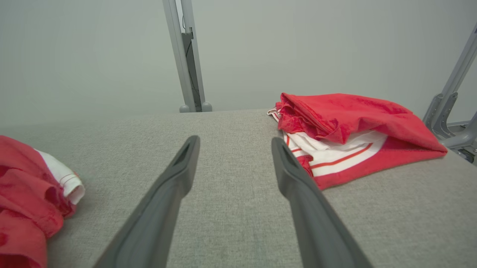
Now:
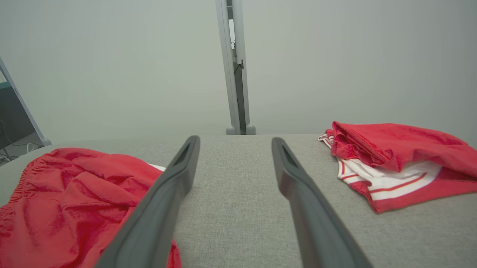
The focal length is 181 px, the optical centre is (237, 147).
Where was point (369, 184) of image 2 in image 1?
[311, 158]
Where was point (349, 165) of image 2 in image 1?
[294, 139]
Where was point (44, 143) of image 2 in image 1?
out of view
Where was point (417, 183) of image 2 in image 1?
[362, 155]
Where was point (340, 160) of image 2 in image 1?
[285, 135]
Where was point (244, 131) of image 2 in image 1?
[200, 109]
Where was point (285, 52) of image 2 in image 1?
[237, 19]
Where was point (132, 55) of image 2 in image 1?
[52, 19]
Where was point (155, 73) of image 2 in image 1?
[84, 42]
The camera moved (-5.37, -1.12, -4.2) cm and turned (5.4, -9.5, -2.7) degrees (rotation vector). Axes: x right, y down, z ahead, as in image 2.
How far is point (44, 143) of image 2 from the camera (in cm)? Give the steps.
In image 1: out of view, so can't triangulate
Depth ≈ 98.1 cm
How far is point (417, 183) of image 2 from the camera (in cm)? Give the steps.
In image 1: (362, 155)
Lens distortion: too large to triangulate
Depth ≈ 22.0 cm
